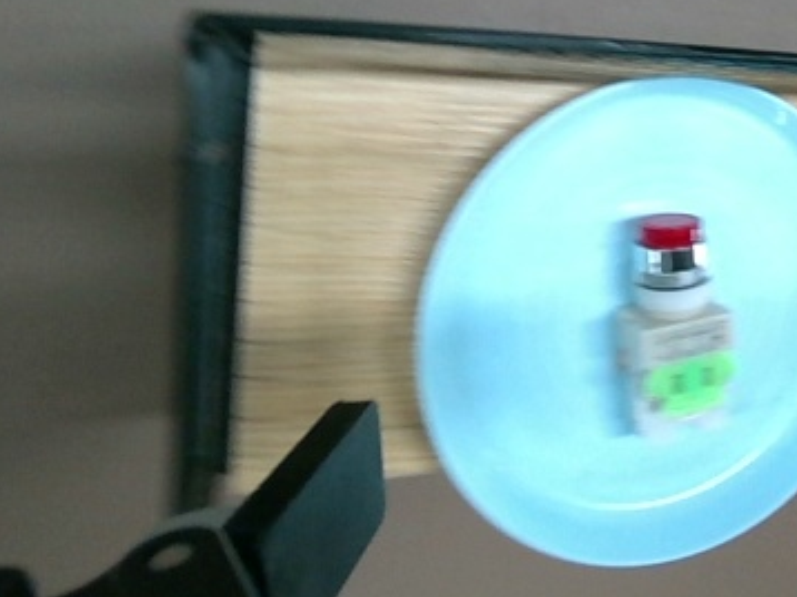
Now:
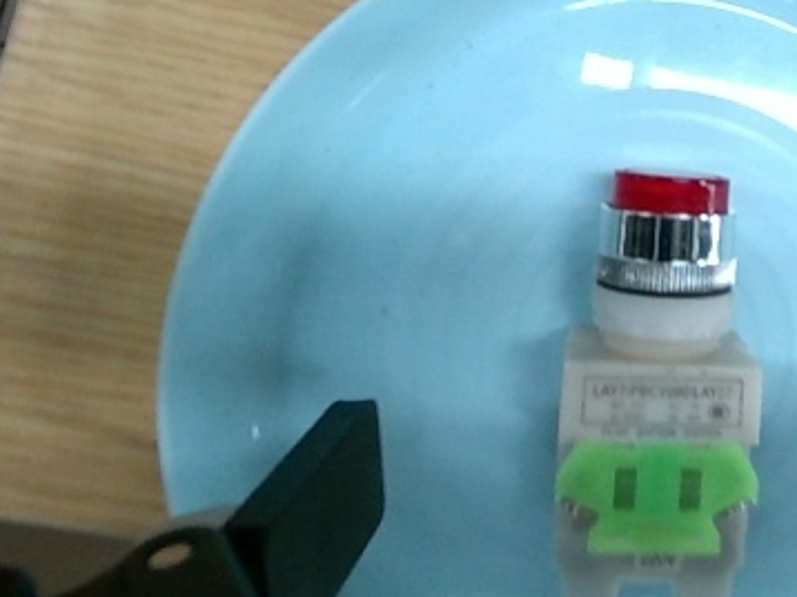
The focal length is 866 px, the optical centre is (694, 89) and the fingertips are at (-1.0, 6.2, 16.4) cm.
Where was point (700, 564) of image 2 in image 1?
[715, 408]
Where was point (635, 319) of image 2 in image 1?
[666, 302]
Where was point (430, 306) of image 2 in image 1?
[536, 313]
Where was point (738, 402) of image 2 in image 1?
[725, 331]
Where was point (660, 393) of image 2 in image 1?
[688, 336]
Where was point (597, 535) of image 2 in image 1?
[667, 408]
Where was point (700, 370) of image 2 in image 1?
[704, 320]
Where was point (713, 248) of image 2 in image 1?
[699, 259]
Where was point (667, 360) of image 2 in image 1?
[687, 319]
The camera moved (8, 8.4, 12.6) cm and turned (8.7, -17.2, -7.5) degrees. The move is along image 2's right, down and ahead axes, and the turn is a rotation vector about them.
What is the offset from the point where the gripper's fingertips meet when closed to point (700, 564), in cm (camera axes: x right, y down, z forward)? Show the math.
In image 1: (715, 408)
Lens distortion: small
Corrected for the turn = (715, 408) rotated by (-8.7, 17.2, 7.5) degrees = (939, 607)
Parallax in x = 939 - 700 = 239 px
Pixels from centre = 939 - 694 = 245 px
Depth = (focal length × move right - pixels from centre × move ahead) / parallax = (866 × 8 - 245 × 12.6) / 239 = (6928 - 3087) / 239 = 3841 / 239 = 16.1 cm
Right of the camera = (x - centre x) × depth / focal length = (700 - 694) × 16.1 / 866 = 0.1 cm
Down from the camera = (y - centre y) × depth / focal length = (564 - 89) × 16.1 / 866 = 8.8 cm
Offset = (right, down, depth) - fingertips = (0.1, 8.8, 16.1) - (-1.0, 6.2, 16.4) = (1.1, 2.6, -0.3) cm
Would the fingertips close on that exact spot? no
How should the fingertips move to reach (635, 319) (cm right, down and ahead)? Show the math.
In image 1: (666, 302)
Lens distortion: small
Corrected for the turn = (666, 302) rotated by (-8.7, 17.2, 7.5) degrees = (897, 470)
Parallax in x = 897 - 635 = 262 px
Pixels from centre = 897 - 694 = 203 px
Depth = (focal length × move right - pixels from centre × move ahead) / parallax = (866 × 8 - 203 × 12.6) / 262 = (6928 - 2557.8) / 262 = 4370.2 / 262 = 16.7 cm
Right of the camera = (x - centre x) × depth / focal length = (635 - 694) × 16.7 / 866 = -1.1 cm
Down from the camera = (y - centre y) × depth / focal length = (319 - 89) × 16.7 / 866 = 4.4 cm
Offset = (right, down, depth) - fingertips = (-1.1, 4.4, 16.7) - (-1.0, 6.2, 16.4) = (-0.1, -1.8, 0.3) cm
Would the fingertips close on that exact spot? maybe
